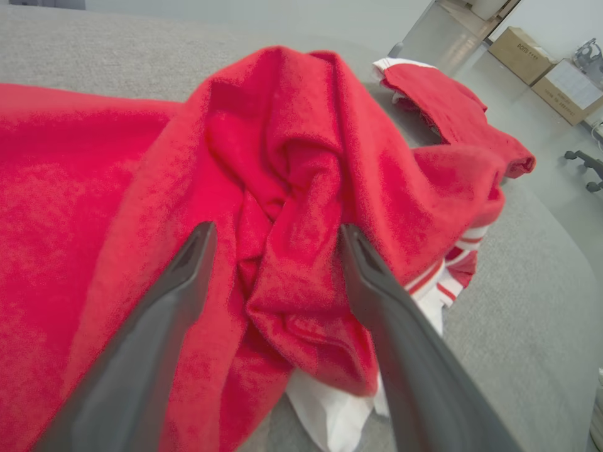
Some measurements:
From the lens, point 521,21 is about 9.9 feet away.
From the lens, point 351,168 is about 0.3 feet away.
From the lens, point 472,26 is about 11.4 feet away.
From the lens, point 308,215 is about 0.3 feet away.
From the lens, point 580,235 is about 5.1 feet away.
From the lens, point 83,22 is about 0.6 feet away.
